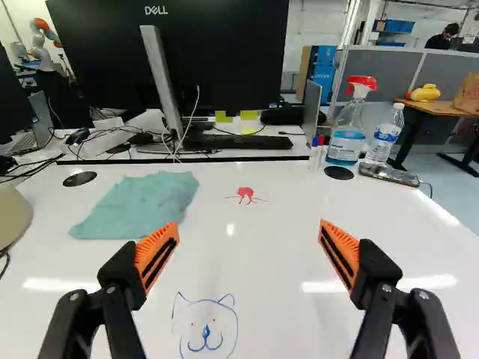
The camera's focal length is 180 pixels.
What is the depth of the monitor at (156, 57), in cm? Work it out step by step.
True span ≈ 69.5 cm
Edges: (68, 57), (282, 57)
Span in pixels = 282 − 68 = 214 px
Distance = focal length × true span / span in pixels = 180 × 69.5 / 214 = 58.5 cm
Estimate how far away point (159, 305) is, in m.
0.265
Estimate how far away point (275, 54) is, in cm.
61.6
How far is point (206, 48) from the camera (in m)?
0.580
